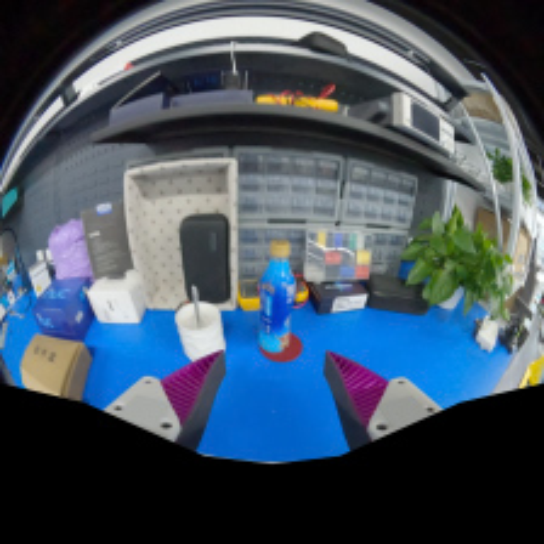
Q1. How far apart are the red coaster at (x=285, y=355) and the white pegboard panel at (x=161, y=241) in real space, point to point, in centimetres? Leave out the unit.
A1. 40.6

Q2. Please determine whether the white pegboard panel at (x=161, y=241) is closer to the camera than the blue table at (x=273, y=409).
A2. nope

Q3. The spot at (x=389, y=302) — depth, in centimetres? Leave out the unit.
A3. 51.1

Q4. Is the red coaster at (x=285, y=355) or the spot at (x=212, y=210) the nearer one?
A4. red coaster at (x=285, y=355)

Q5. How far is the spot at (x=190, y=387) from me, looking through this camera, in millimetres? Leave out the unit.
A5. 94

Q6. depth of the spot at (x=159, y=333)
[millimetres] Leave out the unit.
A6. 417

